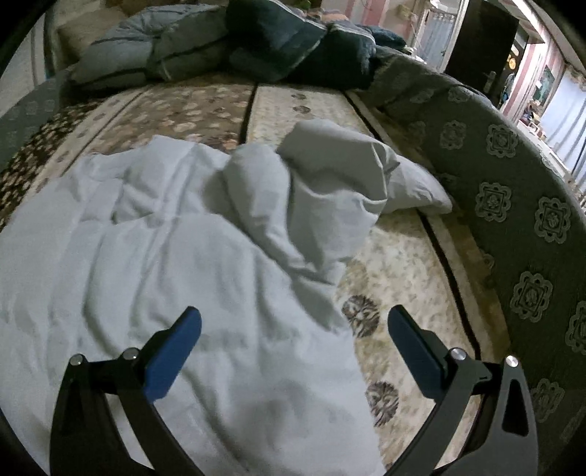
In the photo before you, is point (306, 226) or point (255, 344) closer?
point (255, 344)

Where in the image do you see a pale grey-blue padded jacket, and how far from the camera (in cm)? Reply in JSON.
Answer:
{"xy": [175, 264], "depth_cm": 17.9}

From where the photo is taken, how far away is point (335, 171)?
0.240m

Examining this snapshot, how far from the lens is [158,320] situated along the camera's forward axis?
0.473 feet

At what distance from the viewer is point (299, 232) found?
0.215 meters

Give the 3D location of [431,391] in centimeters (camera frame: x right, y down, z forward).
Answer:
(5.3, 5.8, 6.0)

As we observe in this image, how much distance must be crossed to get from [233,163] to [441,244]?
31.9cm

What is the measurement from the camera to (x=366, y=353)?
206 millimetres

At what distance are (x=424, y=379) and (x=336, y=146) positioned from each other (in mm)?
238

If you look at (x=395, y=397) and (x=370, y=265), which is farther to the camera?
(x=370, y=265)

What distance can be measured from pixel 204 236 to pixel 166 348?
14.4 cm

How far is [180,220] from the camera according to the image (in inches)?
8.35

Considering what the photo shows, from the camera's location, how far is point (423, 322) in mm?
229

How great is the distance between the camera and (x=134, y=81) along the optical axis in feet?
1.850

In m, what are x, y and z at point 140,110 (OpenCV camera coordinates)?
(-0.433, -0.368, 0.447)

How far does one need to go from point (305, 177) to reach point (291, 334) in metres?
0.178

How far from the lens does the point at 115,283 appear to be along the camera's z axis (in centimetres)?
15.2

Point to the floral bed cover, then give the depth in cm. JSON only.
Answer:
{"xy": [403, 264], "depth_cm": 27.6}

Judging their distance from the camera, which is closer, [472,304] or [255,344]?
[255,344]
